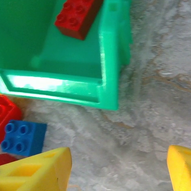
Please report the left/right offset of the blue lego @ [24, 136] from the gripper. About 9.2 centimetres to the left.
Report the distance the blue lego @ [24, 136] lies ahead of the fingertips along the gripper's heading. It's 5.1 centimetres.
